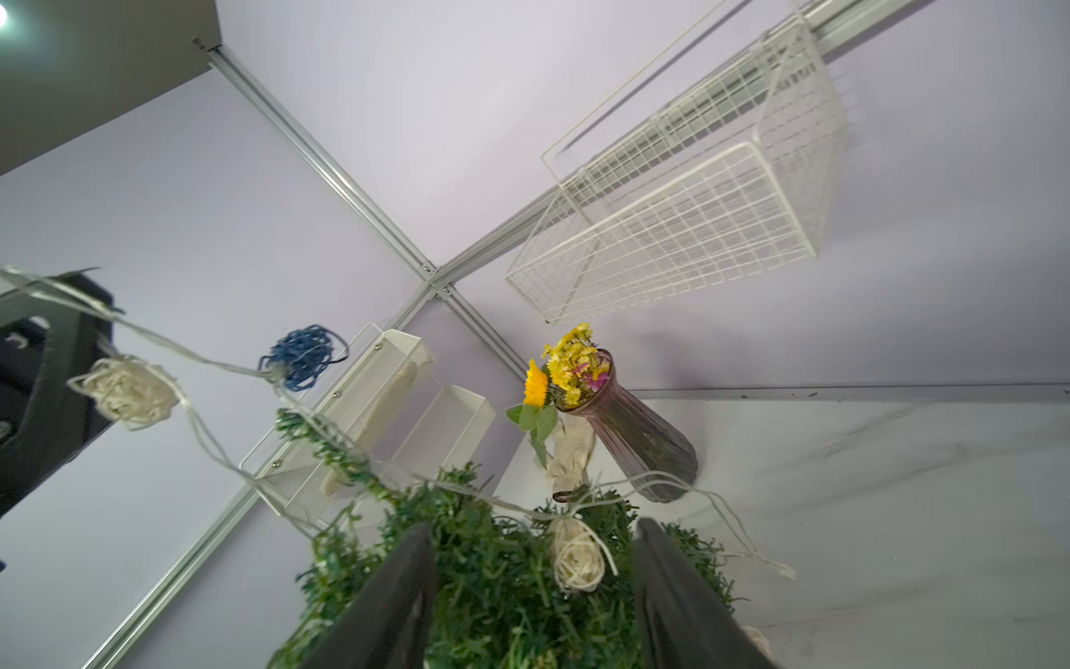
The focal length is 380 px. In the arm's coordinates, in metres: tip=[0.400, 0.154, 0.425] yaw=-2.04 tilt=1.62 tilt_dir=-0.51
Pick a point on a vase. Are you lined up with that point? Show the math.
Vase: at (644, 442)
Where the gripper would land if lowered vertically: below the picture
Error right in the picture ≈ -0.036 m
Error up in the picture ≈ 0.338 m
Picture right, in the arm's axes = (cos(yaw), sin(yaw)) = (cos(-2.04), sin(-2.04)) = (-0.452, -0.892)
Picture up, in the arm's axes = (-sin(yaw), cos(yaw)) = (0.892, -0.452)
Move = error right · picture right + error up · picture up = -0.036 · (-0.452, -0.892) + 0.338 · (0.892, -0.452) = (0.318, -0.121) m
Goal = tip + move = (0.400, 0.154) + (0.318, -0.121) = (0.718, 0.033) m
Distance to move = √(0.318² + (-0.121)²) = 0.340 m
Lined up (within 0.02 m)? 0.340 ≥ 0.02, so no
